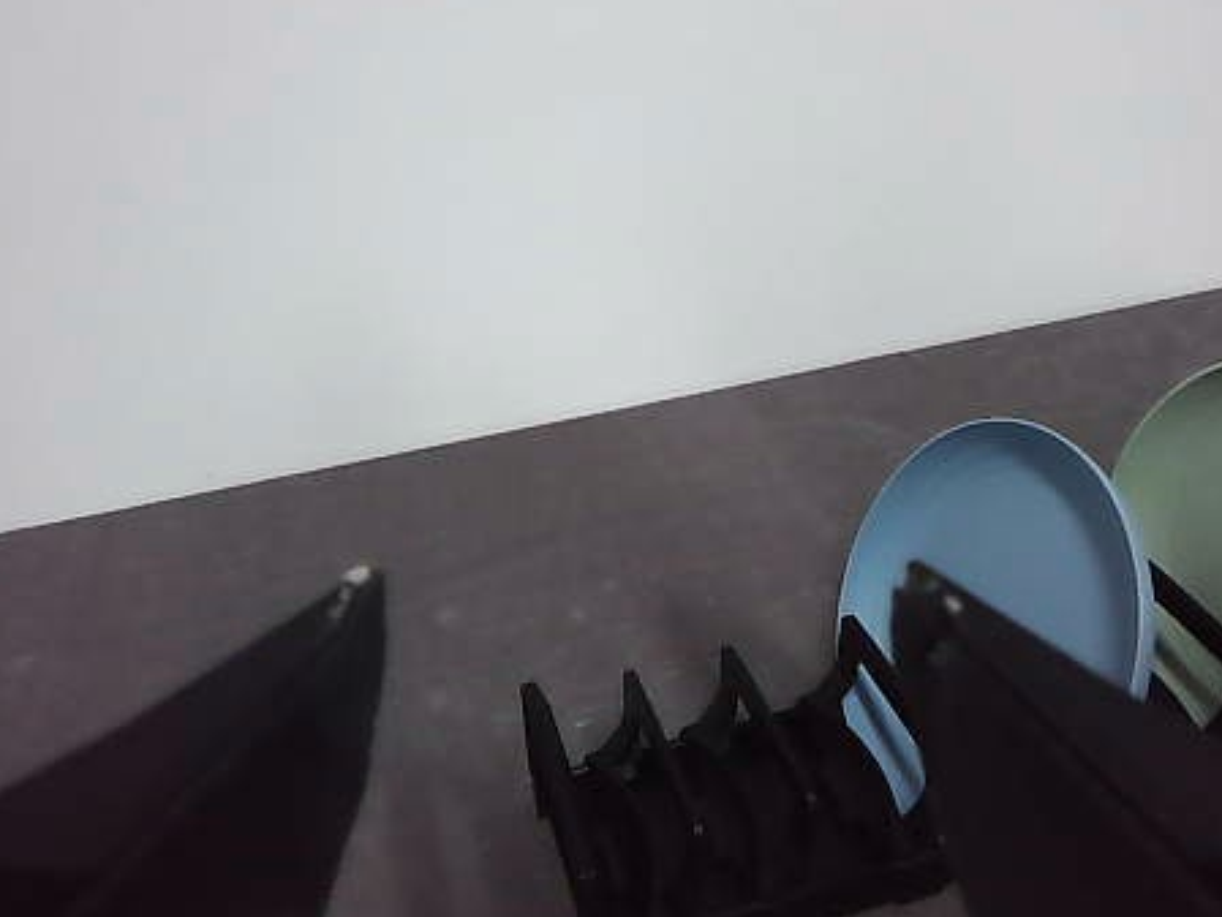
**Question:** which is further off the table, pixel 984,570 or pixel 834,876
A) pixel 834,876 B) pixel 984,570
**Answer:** B

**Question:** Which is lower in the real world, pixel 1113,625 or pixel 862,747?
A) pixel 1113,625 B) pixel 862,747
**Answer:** B

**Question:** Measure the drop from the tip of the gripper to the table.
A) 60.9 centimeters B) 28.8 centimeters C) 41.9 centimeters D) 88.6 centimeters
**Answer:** C

